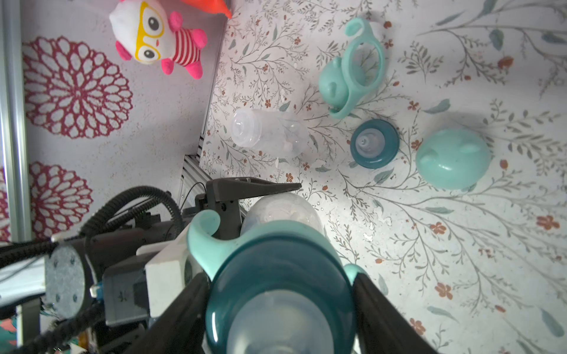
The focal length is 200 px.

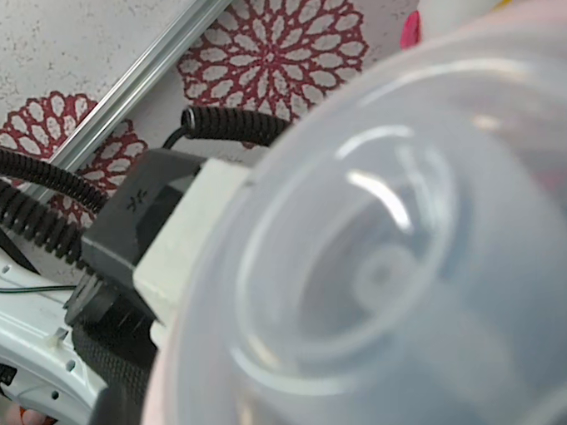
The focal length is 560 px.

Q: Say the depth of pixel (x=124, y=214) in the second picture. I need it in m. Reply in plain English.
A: Approximately 0.126 meters.
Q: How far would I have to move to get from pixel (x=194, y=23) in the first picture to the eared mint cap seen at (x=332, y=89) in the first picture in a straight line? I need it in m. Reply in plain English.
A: It comes to 0.447 meters.
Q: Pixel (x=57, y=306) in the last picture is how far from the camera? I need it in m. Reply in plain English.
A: That's 0.349 meters.
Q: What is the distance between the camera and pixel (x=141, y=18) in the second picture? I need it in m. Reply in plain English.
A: I'd estimate 0.571 meters.
